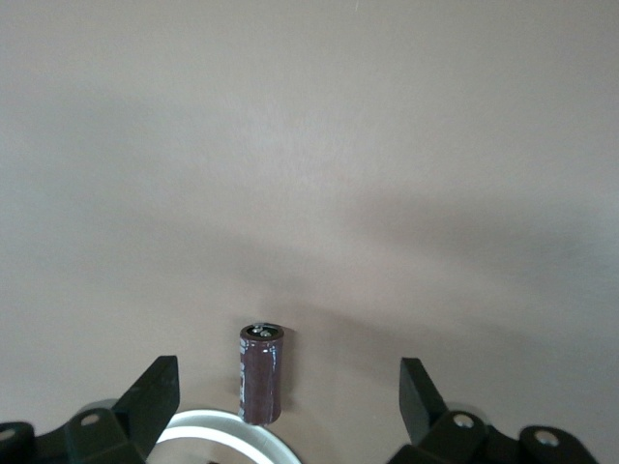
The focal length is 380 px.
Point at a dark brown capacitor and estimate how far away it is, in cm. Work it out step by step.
Location: (260, 371)
Edges: (261, 424), (262, 323)
Size in the image = √((262 - 261)² + (424 - 323)²) = 101 px
Physical size ≈ 6.6 cm
Depth = focal length × physical size / size in the image = 380 × 6.6 / 101 = 24.8 cm
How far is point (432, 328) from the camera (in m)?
0.243
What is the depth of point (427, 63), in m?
0.224
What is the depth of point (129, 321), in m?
0.295
